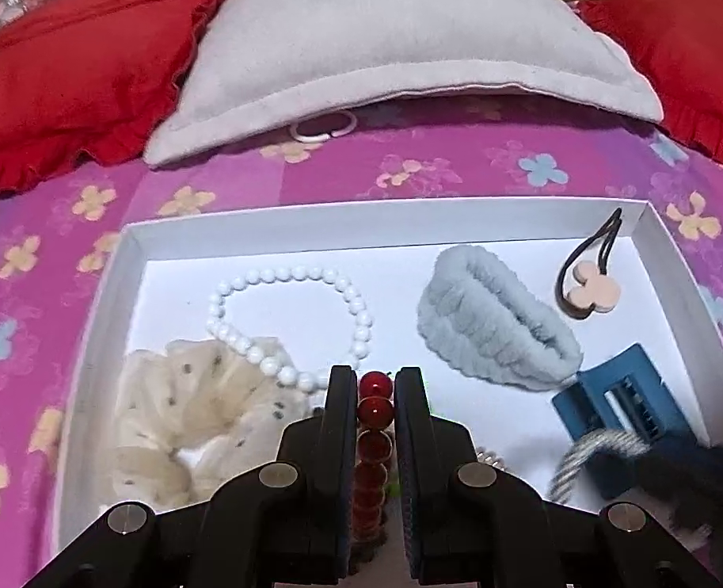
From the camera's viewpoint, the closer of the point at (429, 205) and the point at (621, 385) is the point at (621, 385).
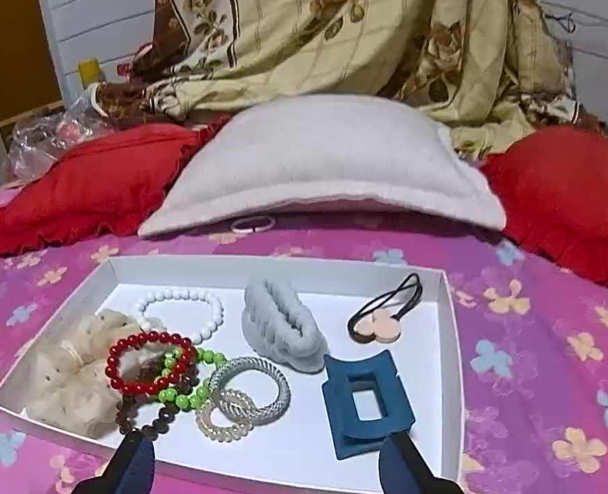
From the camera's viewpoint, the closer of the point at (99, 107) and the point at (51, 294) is the point at (51, 294).
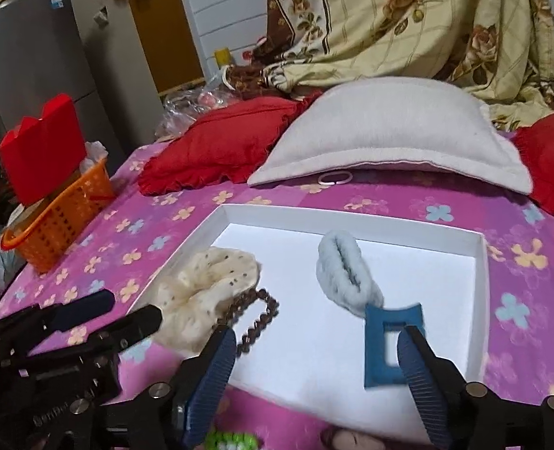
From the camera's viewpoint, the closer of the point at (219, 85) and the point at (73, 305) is the point at (73, 305).
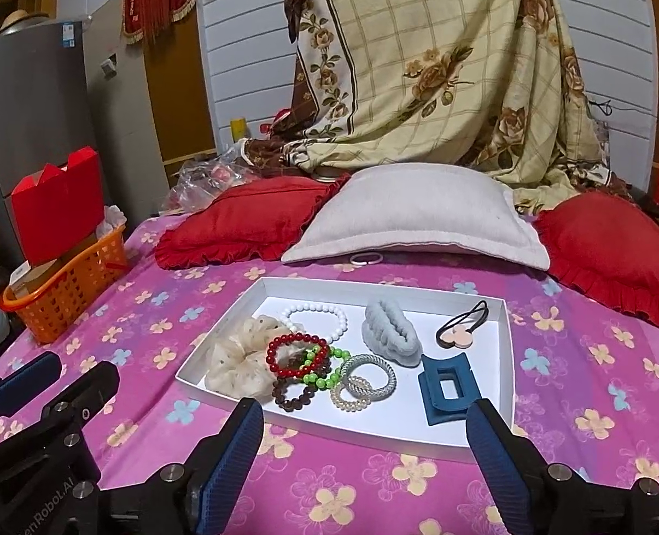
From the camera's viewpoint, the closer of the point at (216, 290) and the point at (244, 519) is the point at (244, 519).
